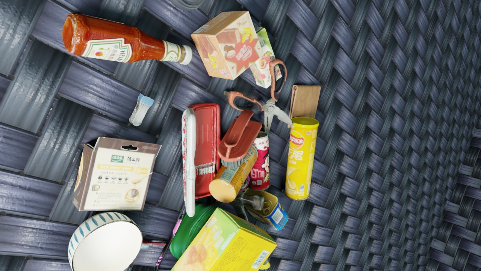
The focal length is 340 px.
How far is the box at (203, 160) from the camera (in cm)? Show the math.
Edge pixels: (193, 104), (193, 216)
True size across the view ≈ 22.1 cm
Apparent size = 216 − 104 = 112 px
Distance from the camera = focal length × true size ÷ apparent size = 340 × 22.1 ÷ 112 = 67.1 cm
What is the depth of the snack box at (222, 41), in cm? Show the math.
Edge pixels: (214, 17), (239, 75)
True size across the view ≈ 12.2 cm
Apparent size = √((239 − 214)² + (75 − 17)²) = 63 px
Distance from the camera = focal length × true size ÷ apparent size = 340 × 12.2 ÷ 63 = 65.8 cm
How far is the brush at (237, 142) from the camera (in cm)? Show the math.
Edge pixels: (253, 112), (223, 165)
True size across the view ≈ 12.6 cm
Apparent size = √((253 − 223)² + (165 − 112)²) = 61 px
Distance from the camera = focal length × true size ÷ apparent size = 340 × 12.6 ÷ 61 = 70.2 cm
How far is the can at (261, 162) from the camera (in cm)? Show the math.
Edge pixels: (261, 131), (259, 190)
True size across the view ≈ 13.8 cm
Apparent size = √((261 − 259)² + (190 − 131)²) = 59 px
Distance from the camera = focal length × true size ÷ apparent size = 340 × 13.8 ÷ 59 = 79.5 cm
